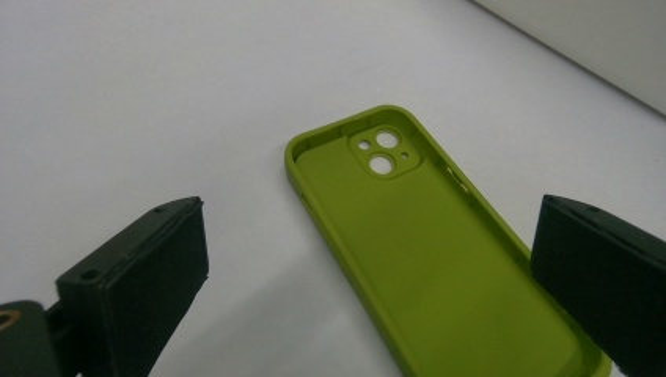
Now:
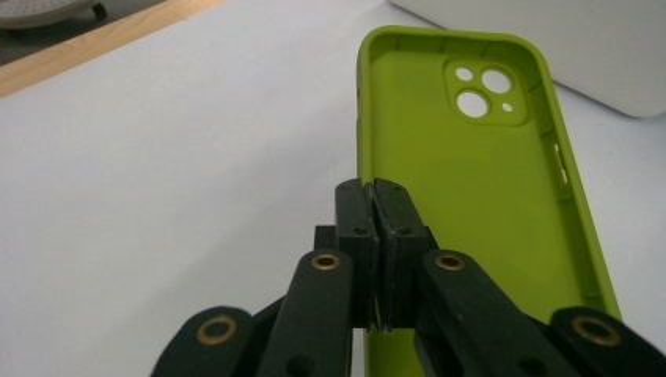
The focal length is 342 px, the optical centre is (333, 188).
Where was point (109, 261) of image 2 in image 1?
[8, 237]
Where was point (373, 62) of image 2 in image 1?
moved
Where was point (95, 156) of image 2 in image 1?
[8, 89]
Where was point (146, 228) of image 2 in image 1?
[74, 195]
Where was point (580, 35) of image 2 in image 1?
[645, 16]
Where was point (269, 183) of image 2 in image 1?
[252, 151]
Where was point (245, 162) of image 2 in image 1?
[222, 121]
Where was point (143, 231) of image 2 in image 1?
[68, 199]
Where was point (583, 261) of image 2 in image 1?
on the gripper
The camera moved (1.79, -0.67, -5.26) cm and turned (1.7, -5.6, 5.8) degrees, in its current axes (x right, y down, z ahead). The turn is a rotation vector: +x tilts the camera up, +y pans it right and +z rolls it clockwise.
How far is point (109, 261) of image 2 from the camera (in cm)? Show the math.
In image 1: (8, 237)
Lens distortion: small
With the camera's turn undone = (8, 237) rotated by (-1.7, 5.6, -5.8) degrees = (71, 272)
Disparity in x = 71 - 109 = -38 px
Pixels from centre = 71 - 333 = -262 px
Depth = (focal length × move right - pixels from centre × move ahead) / disparity = (342 × 1.79 - (-262) × (-5.26)) / (-38) = (612.18 - 1378.12) / (-38) = -765.94 / (-38) = 20.2 cm
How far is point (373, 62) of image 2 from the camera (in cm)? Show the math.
In image 1: it moved, so can't triangulate
Depth ≈ 12.7 cm
